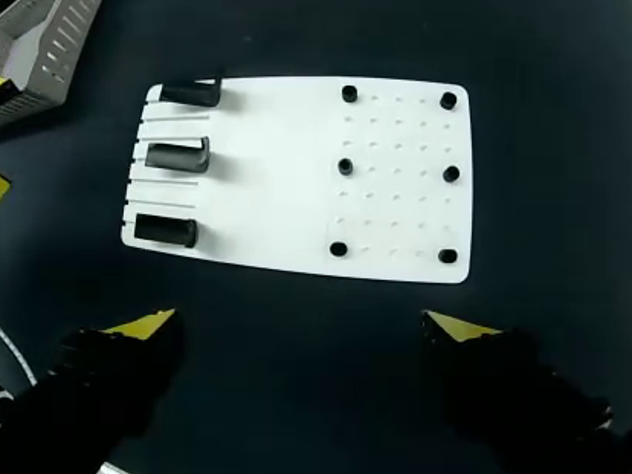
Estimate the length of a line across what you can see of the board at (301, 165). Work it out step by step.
Actual size ≈ 15.8 cm
Edges: (294, 271), (307, 77)
Apparent size = √((307 - 294)² + (271 - 77)²) = 194 px
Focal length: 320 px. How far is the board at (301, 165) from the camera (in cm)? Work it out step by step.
Depth = focal length · actual size / apparent size = 320 · 15.8 / 194 = 26.1 cm
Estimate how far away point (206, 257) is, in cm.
24.9
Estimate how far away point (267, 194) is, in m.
0.25
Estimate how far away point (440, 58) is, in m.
0.25
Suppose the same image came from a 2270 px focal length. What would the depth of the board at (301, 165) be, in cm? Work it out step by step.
Depth = focal length · actual size / apparent size = 2270 · 15.8 / 194 = 184.9 cm
